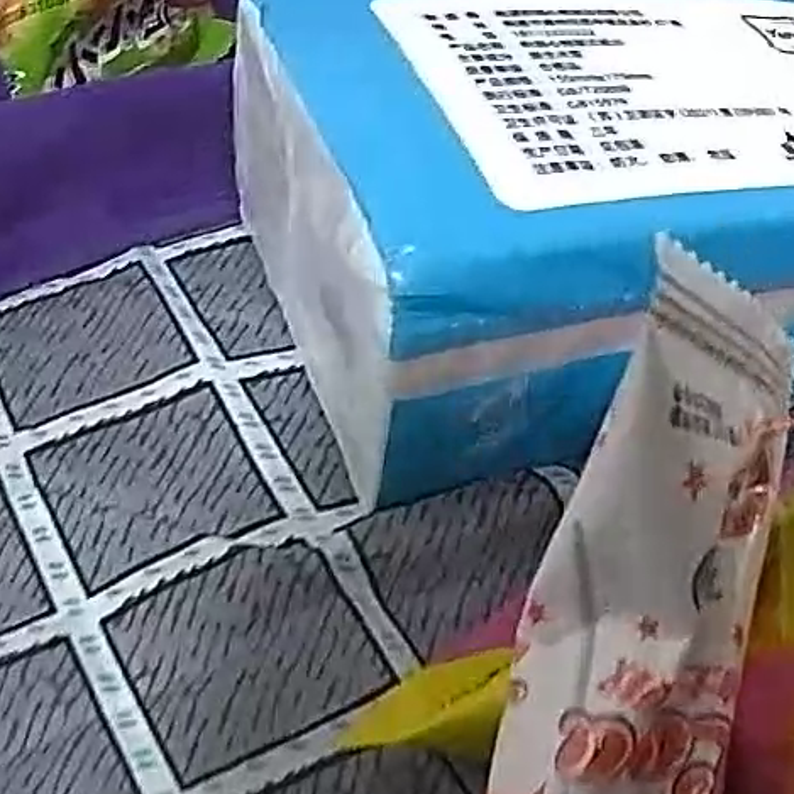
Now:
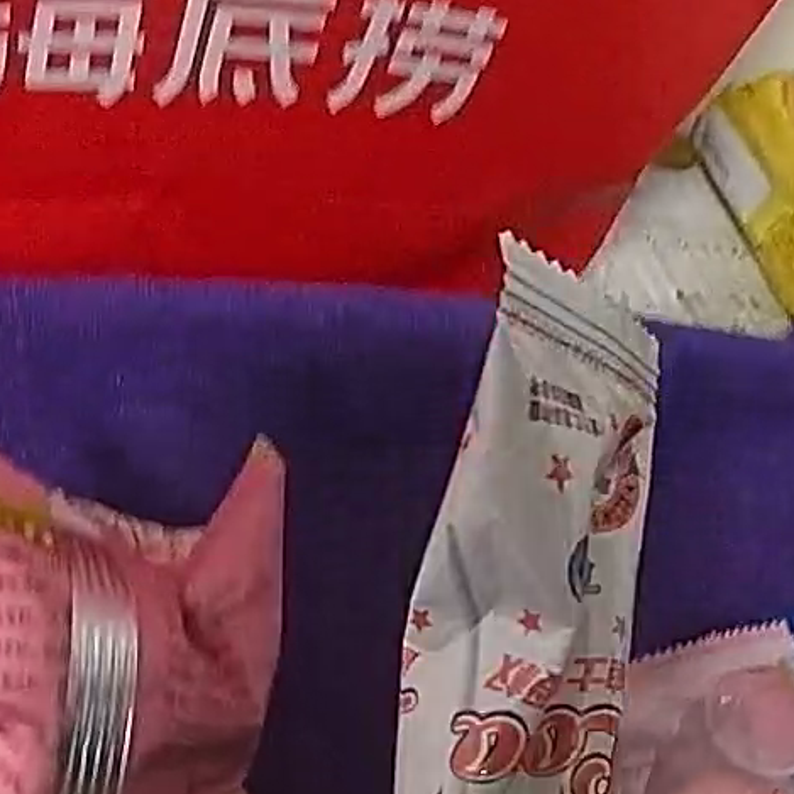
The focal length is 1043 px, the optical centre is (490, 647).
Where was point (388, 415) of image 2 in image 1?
out of view
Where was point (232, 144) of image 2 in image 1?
out of view
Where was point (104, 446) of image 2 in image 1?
out of view
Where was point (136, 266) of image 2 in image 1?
out of view
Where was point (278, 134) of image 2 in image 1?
out of view
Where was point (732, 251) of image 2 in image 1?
out of view
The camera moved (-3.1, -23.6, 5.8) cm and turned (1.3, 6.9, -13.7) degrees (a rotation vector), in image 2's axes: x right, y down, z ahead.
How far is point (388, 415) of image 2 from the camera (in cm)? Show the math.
In image 1: out of view, so can't triangulate
Depth ≈ 22.3 cm
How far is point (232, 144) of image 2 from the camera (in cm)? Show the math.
In image 1: out of view, so can't triangulate
Depth ≈ 17.6 cm
